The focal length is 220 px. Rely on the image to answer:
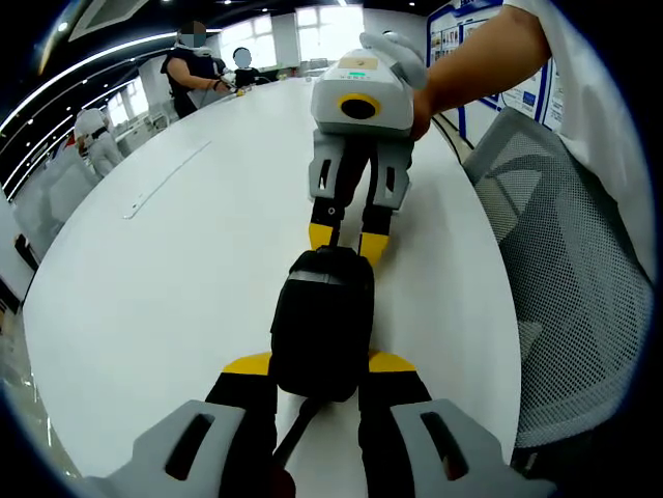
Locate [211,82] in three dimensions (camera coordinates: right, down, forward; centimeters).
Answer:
(-66.2, -97.9, 84.5)

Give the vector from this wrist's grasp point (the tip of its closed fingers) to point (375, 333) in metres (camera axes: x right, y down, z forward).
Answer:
(0.035, 0.005, 0.045)

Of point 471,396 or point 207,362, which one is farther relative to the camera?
point 207,362

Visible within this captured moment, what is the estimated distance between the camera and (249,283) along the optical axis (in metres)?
0.20

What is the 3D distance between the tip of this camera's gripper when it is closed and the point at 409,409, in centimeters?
6.3

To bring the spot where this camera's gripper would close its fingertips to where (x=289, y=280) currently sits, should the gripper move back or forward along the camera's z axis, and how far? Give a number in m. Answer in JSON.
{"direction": "back", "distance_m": 0.027}

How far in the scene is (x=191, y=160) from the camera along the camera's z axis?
1.329ft

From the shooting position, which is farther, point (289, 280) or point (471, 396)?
point (471, 396)

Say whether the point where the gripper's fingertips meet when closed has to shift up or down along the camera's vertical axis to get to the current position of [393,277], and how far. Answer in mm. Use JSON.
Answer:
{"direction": "up", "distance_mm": 36}

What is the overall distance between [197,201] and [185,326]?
0.20 metres

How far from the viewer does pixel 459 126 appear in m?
2.09

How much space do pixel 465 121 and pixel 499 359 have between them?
2.91 meters

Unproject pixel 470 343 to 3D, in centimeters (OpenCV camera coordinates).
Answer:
(12.2, 7.7, 14.5)

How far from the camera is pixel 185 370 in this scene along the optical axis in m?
0.14

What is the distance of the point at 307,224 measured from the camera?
24.1cm

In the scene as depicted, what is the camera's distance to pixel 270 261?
210 mm

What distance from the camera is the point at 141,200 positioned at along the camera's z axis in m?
0.32

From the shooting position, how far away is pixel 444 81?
6.39 inches

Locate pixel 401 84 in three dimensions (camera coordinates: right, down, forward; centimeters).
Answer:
(4.7, -10.6, 10.2)

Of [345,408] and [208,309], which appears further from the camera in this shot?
[208,309]

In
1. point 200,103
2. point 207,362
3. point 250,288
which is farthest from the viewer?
point 200,103

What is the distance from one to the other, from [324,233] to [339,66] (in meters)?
0.13

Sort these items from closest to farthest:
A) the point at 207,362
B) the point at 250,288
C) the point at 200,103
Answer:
the point at 207,362 → the point at 250,288 → the point at 200,103

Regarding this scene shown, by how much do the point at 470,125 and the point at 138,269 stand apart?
9.523 ft

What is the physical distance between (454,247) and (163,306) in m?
0.32

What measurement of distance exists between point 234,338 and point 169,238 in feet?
0.61

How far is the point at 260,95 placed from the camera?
2.920 feet
